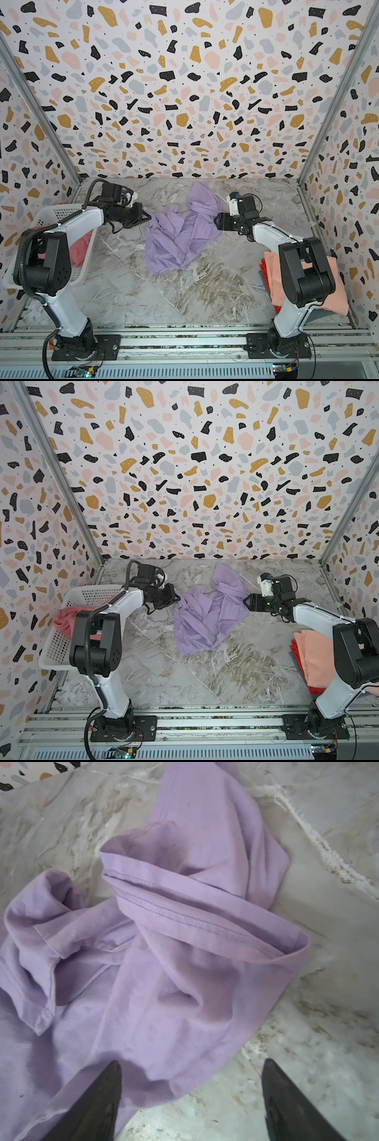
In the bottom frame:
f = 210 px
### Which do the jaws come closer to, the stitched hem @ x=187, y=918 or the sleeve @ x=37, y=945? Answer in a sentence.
The answer is the stitched hem.

